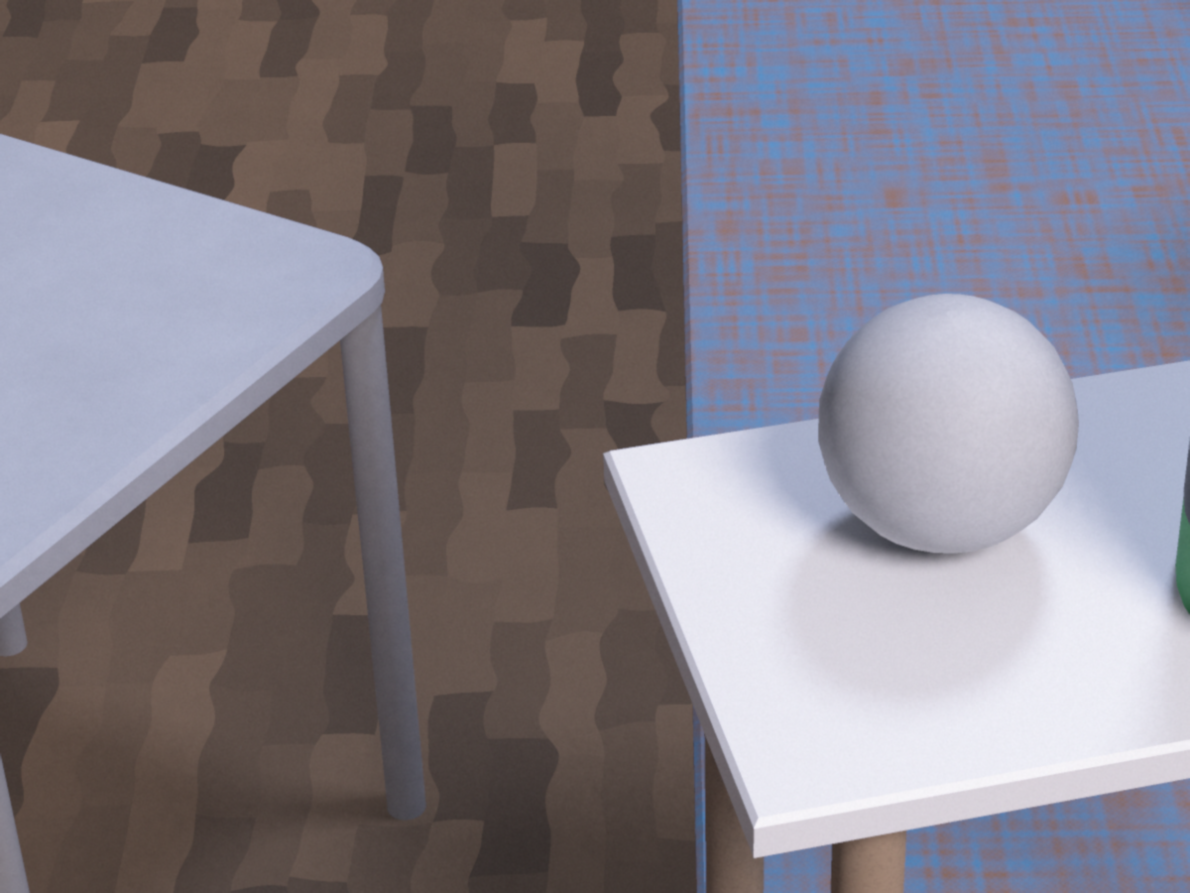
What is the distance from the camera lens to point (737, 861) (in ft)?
1.709

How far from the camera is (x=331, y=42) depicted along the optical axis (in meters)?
2.959

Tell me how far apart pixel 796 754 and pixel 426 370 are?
6.614 ft

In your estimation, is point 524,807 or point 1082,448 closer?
point 1082,448

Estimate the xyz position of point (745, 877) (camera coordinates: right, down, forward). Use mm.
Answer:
(29, 84, 524)

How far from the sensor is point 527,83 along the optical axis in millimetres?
2863

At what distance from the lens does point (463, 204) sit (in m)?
2.656

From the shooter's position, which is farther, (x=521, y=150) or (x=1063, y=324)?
(x=521, y=150)

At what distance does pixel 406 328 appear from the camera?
2472 mm

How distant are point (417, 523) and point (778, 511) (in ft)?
5.823

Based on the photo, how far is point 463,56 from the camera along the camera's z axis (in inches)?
115.01

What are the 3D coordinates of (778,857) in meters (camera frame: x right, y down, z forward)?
(0.050, 0.112, 0.732)

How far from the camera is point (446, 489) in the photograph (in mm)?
2264

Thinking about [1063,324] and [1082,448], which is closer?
[1082,448]

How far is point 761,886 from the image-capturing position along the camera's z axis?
0.529 meters

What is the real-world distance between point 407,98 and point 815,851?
218.0 centimetres

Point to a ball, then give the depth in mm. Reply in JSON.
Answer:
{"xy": [948, 424], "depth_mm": 422}
